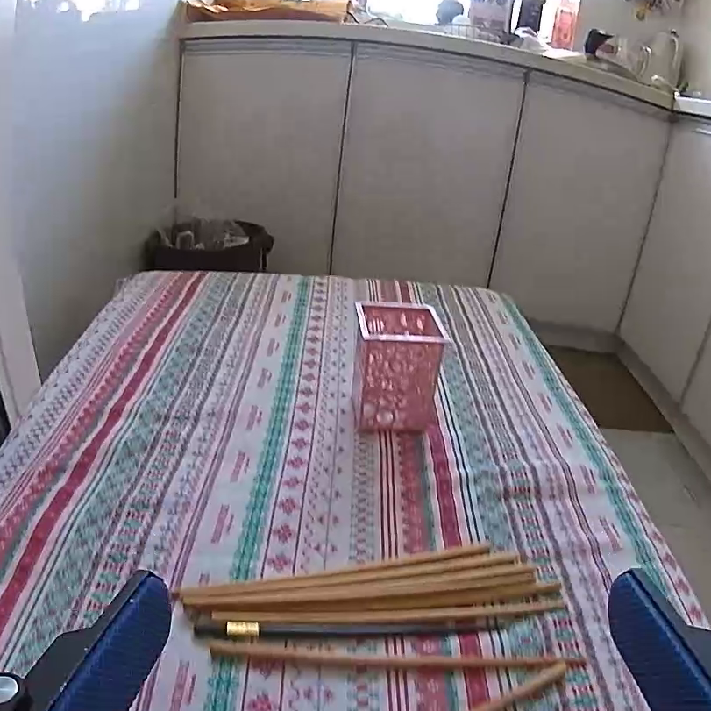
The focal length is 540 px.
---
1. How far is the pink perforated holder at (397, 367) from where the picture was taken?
I'd say 471 millimeters.
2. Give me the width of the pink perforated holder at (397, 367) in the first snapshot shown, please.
Close to 72 millimeters.
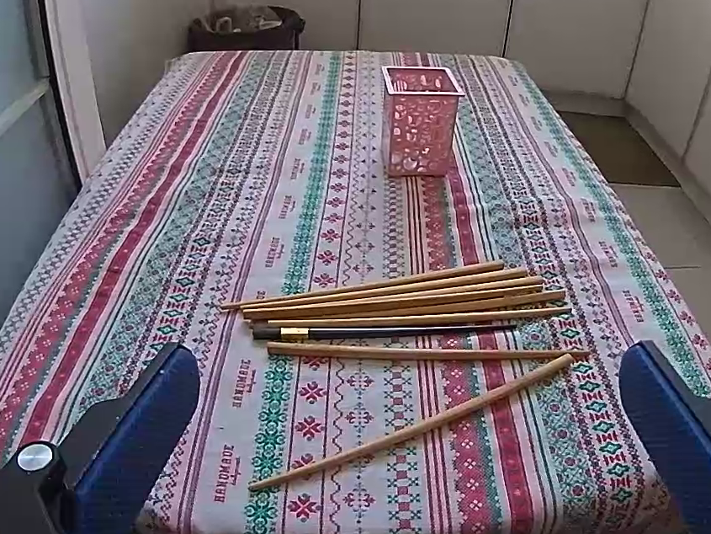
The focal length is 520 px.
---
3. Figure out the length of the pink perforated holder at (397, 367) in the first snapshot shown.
My estimate is 127 millimeters.
